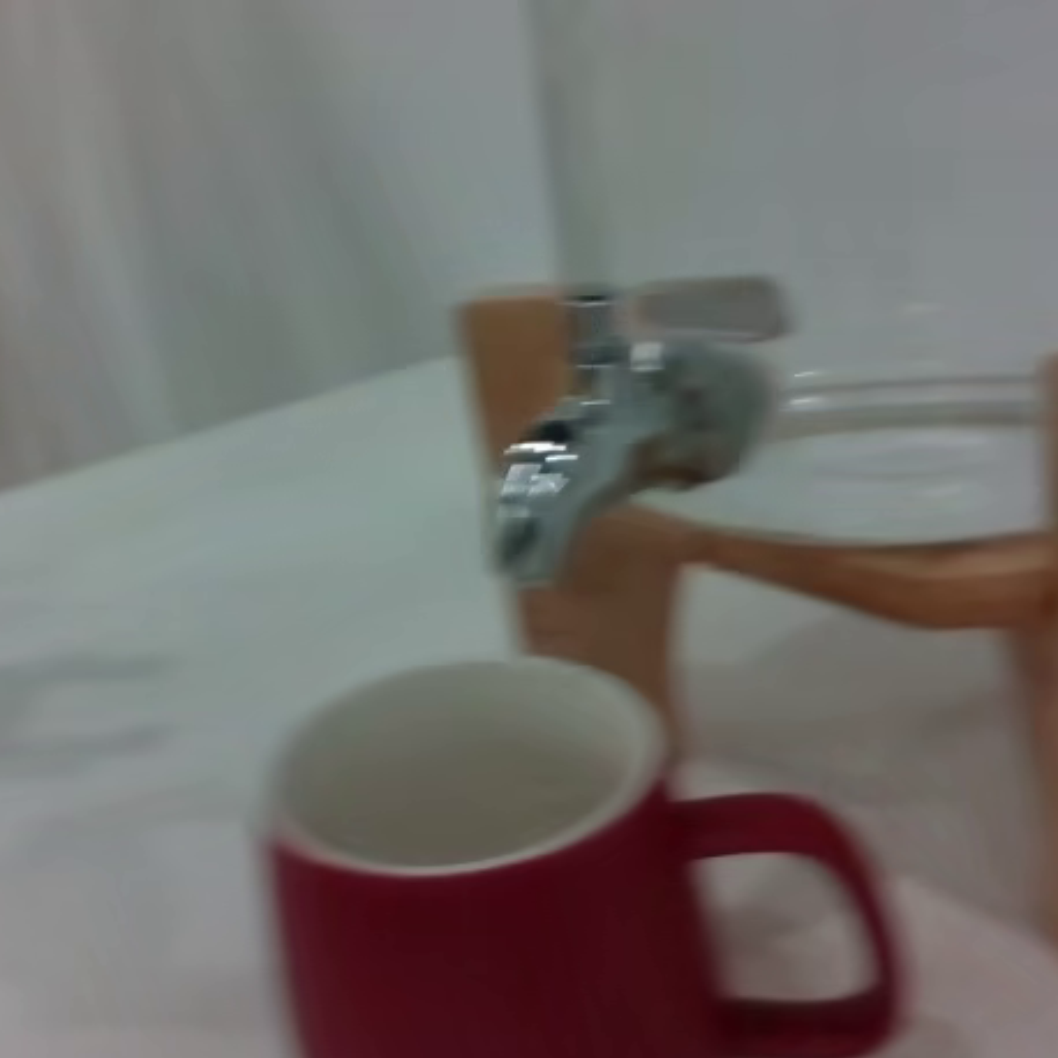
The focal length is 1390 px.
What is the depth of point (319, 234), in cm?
96.9
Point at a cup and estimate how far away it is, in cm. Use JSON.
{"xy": [532, 936], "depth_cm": 24.5}
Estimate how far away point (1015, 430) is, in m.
0.28
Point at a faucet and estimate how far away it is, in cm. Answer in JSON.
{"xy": [615, 430], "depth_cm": 28.4}
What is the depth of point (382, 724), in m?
0.30
